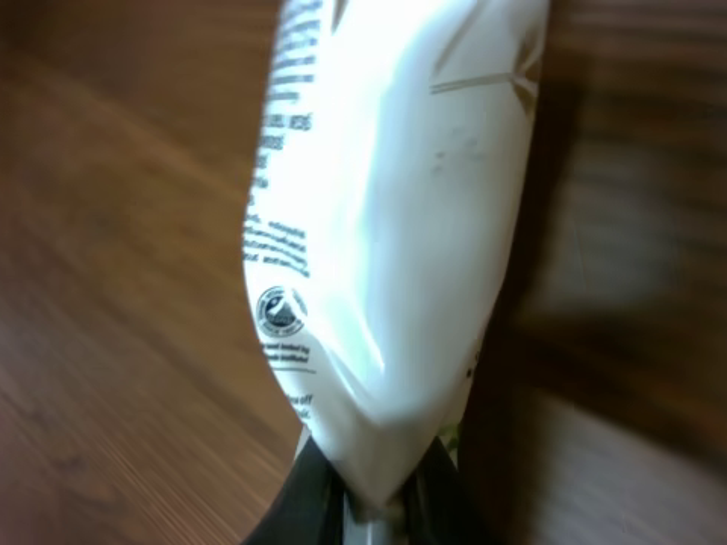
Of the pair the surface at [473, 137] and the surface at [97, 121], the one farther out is the surface at [97, 121].
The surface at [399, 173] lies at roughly 7 cm from the camera.
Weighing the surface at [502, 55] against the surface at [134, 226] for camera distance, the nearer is the surface at [502, 55].
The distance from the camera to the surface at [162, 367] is 17 cm.
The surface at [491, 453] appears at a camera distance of 11 cm.
